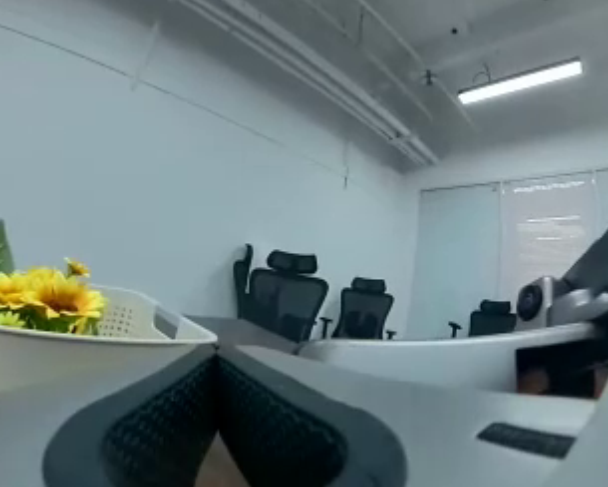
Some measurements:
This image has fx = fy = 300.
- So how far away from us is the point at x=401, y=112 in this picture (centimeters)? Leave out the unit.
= 383.8
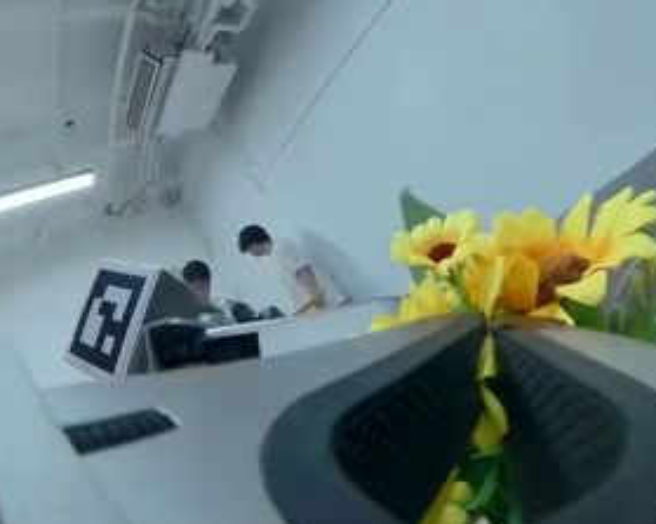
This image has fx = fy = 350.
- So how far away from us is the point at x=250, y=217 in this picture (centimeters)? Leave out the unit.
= 370.9
